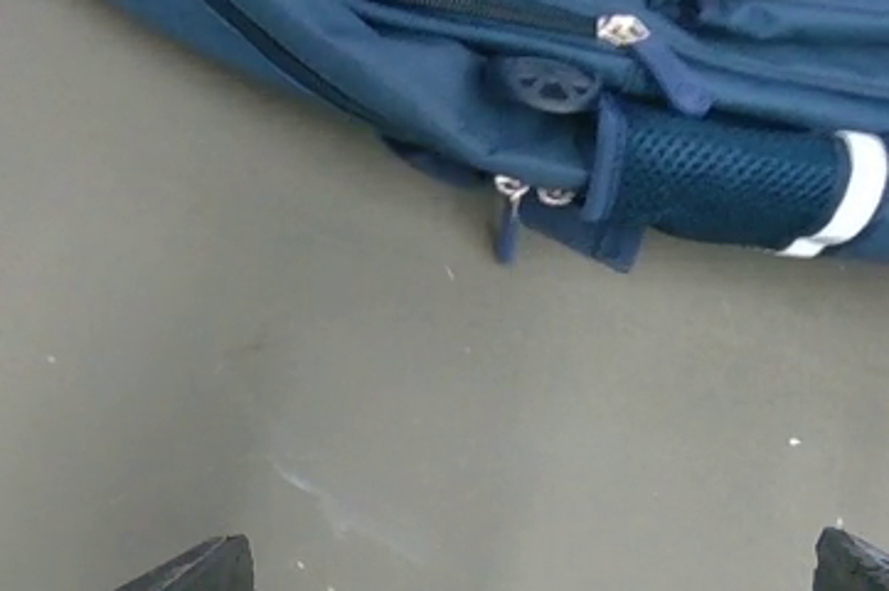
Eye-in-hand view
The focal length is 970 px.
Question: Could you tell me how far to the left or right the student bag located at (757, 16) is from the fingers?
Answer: Right: 7.2cm

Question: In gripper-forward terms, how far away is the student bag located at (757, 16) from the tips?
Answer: 22.0cm

